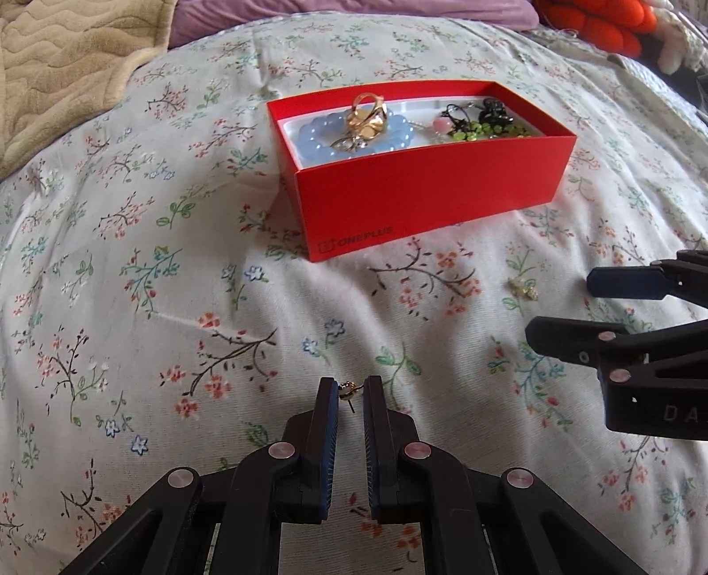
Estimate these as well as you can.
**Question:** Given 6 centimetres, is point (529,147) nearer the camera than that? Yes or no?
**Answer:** no

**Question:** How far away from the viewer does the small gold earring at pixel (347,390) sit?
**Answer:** about 13.3 centimetres

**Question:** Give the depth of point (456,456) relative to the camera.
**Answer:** about 11.8 centimetres

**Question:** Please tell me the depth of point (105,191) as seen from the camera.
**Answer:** about 21.7 centimetres

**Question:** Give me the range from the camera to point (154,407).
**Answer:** about 12.5 centimetres

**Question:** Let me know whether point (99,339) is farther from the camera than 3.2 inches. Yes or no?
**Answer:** yes

